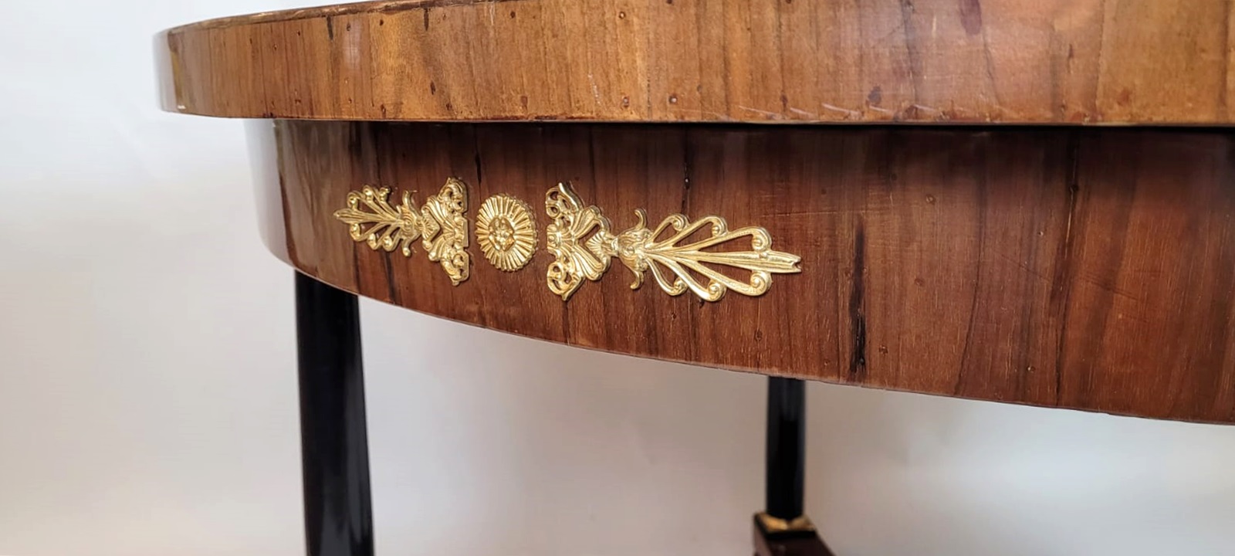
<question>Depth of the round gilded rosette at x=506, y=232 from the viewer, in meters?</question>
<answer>~0.674 meters.</answer>
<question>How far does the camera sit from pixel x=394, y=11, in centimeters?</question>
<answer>~61.7 centimeters.</answer>
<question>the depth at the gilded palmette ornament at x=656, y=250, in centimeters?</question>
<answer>~62.9 centimeters.</answer>
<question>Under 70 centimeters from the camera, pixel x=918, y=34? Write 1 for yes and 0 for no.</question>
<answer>1</answer>
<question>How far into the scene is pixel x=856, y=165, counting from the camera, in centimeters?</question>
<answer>~57.7 centimeters.</answer>
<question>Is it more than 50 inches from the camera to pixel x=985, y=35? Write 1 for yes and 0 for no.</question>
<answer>0</answer>
